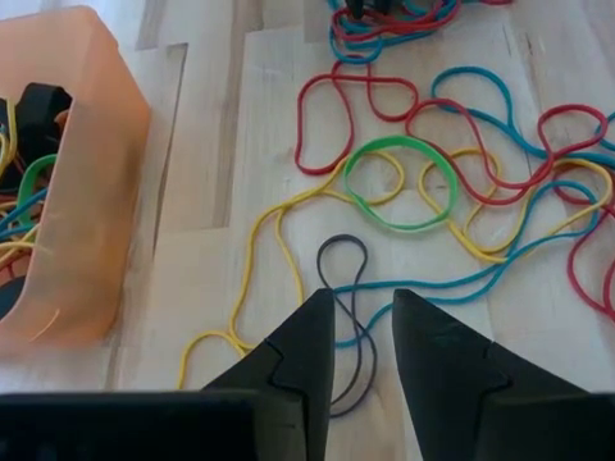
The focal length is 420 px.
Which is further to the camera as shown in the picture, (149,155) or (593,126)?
(149,155)

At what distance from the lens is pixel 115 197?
0.236 metres

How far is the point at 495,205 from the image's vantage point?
0.685ft

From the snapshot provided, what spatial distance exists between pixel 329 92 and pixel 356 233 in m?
0.099

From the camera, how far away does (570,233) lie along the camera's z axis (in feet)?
0.634

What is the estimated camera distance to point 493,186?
0.695 ft

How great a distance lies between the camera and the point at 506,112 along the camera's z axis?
0.231 metres

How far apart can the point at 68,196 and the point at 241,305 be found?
0.315 ft

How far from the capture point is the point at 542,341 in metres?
0.179

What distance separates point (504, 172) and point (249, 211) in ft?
0.462

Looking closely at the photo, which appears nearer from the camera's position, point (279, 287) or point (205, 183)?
point (279, 287)

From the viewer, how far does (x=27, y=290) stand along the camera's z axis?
0.558 feet

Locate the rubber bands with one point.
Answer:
[463, 181]

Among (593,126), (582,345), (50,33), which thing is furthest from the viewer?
(50,33)

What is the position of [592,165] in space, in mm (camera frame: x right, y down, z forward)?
(145, -33, 203)

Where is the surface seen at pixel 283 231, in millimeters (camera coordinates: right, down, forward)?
(-13, 0, 228)

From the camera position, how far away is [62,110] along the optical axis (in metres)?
0.281

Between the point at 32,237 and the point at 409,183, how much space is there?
0.206 meters

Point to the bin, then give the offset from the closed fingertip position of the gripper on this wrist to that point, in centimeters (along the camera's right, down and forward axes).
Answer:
[92,192], offset (-12.4, -3.9, 10.7)
